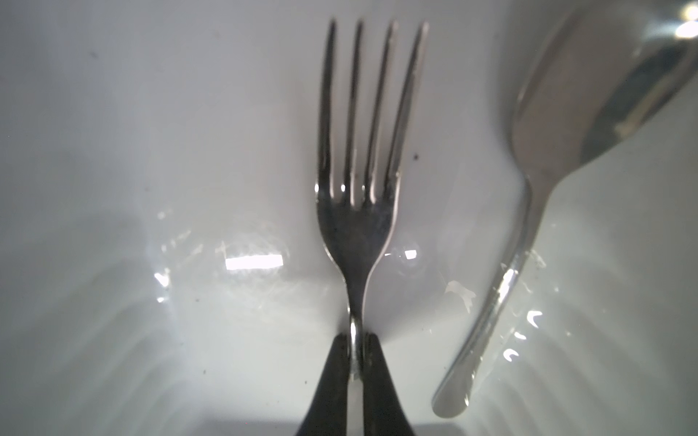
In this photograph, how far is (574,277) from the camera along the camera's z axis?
80 mm

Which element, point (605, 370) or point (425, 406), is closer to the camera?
point (605, 370)

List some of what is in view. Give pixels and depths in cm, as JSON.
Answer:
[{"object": "fork", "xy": [356, 226], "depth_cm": 7.1}]

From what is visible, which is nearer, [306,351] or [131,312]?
[131,312]

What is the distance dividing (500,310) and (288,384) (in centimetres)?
9.6

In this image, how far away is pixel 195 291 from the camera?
8.5 centimetres

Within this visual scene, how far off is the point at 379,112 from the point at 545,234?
63 millimetres

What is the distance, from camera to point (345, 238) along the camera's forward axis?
73 mm

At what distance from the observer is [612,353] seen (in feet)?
0.24

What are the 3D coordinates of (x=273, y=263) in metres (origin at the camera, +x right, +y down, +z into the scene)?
(-0.026, 0.016, 0.080)

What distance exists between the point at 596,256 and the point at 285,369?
120 millimetres

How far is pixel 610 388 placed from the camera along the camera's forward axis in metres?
0.07

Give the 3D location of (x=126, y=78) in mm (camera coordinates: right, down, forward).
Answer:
(-50, -27, 54)

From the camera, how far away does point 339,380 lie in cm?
7.2

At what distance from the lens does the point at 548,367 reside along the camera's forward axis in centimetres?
9.4

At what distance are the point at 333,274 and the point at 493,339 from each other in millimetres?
72

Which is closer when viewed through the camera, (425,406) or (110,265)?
(110,265)

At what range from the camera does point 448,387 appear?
115mm
